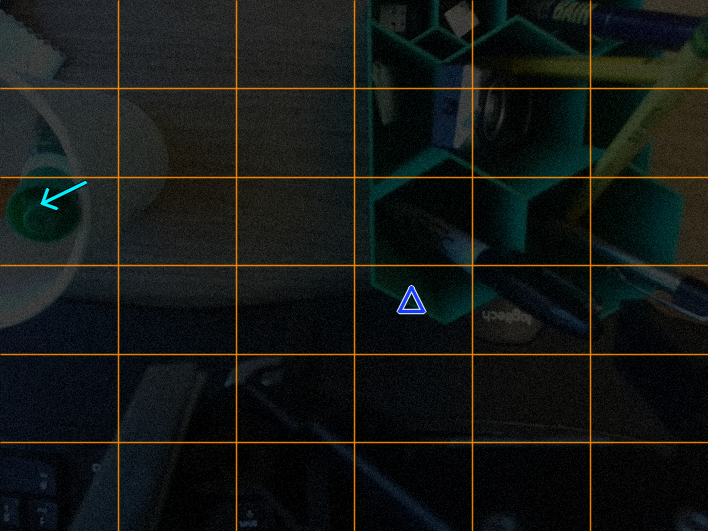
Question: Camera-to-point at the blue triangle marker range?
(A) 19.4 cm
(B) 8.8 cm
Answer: A

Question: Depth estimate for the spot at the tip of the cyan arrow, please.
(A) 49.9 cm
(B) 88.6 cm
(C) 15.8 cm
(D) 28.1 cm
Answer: C

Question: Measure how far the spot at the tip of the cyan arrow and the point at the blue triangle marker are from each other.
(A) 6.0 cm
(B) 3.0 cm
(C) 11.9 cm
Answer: C

